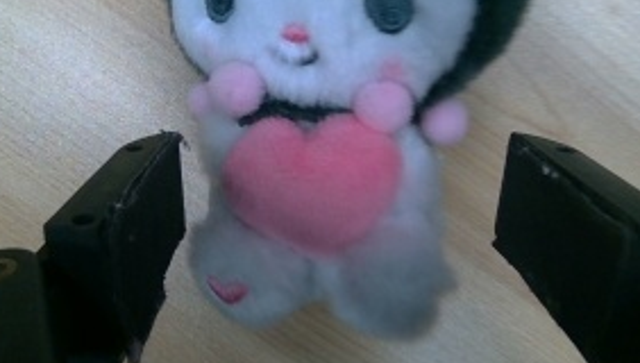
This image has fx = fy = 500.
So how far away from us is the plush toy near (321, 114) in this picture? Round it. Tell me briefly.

Approximately 8 cm.

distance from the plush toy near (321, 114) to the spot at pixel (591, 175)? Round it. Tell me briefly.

4 cm or so.

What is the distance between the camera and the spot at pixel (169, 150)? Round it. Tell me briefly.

About 9 cm.

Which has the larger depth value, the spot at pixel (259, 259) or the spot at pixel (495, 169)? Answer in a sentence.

The spot at pixel (495, 169) is further away.

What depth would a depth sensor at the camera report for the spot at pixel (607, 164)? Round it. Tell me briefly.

About 13 cm.

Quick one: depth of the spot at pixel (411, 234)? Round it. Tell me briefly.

Depth: 8 cm.

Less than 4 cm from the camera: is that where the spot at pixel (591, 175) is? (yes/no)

No.

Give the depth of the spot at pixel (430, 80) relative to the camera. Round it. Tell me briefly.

About 9 cm from the camera.

